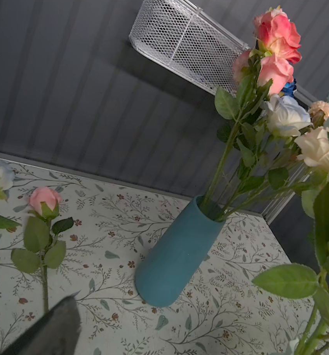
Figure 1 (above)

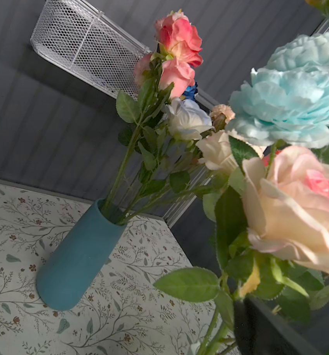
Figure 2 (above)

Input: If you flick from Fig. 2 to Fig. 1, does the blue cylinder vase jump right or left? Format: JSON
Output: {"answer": "right"}
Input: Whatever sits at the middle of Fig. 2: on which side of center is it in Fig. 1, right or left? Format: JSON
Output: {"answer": "right"}
